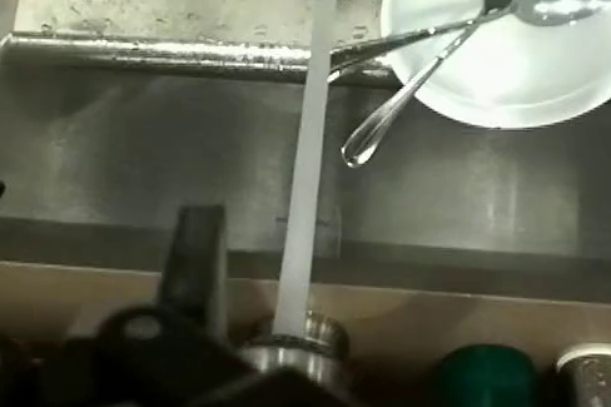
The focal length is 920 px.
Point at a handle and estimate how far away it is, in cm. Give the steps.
Position in the image: (366, 137)
Edge pixels: (345, 162), (480, 17)
Apparent span = √((480 − 345)² + (162 − 17)²) = 198 px
Actual span ≈ 12.8 cm
Depth = focal length × actual span ÷ apparent span = 920 × 12.8 ÷ 198 = 59.5 cm
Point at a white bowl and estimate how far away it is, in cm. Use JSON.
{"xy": [527, 77], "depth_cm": 61.1}
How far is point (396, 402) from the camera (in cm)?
63.8
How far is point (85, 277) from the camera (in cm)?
56.5
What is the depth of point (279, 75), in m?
0.67
